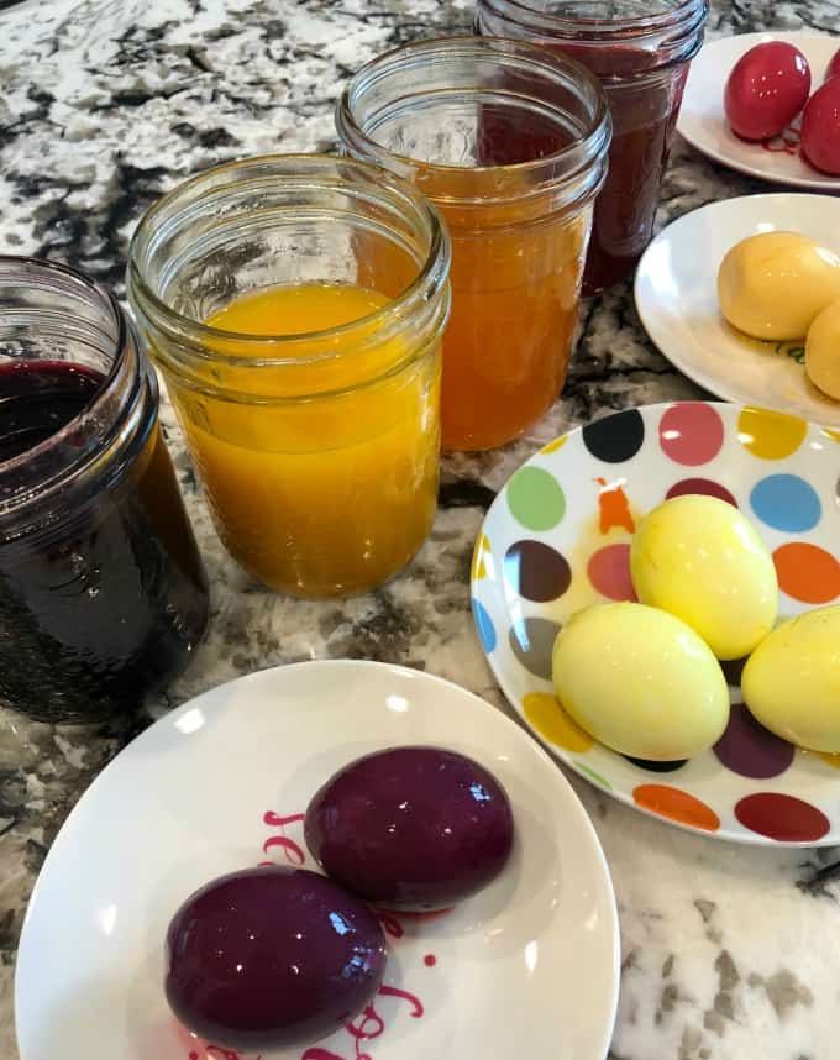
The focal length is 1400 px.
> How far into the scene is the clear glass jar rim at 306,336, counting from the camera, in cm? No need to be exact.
35
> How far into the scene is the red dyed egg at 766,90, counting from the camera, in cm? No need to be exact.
57
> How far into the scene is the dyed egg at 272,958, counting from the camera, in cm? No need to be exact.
33
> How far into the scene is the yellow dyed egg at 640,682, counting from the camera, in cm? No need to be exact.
37
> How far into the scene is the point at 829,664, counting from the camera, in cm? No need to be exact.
37
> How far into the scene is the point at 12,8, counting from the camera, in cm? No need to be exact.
70
